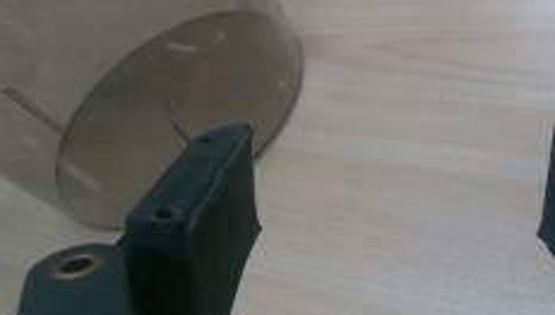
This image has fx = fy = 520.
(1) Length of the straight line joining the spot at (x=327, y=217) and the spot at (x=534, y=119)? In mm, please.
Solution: Just about 85 mm.
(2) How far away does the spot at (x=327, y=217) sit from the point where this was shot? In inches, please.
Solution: Depth: 7.8 in.
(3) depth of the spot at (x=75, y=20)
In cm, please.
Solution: The spot at (x=75, y=20) sits about 17.7 cm away.
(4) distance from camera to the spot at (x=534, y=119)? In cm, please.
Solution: I'd say 18.1 cm.
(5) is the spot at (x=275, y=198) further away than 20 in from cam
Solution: no
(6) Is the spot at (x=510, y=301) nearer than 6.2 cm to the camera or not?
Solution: no
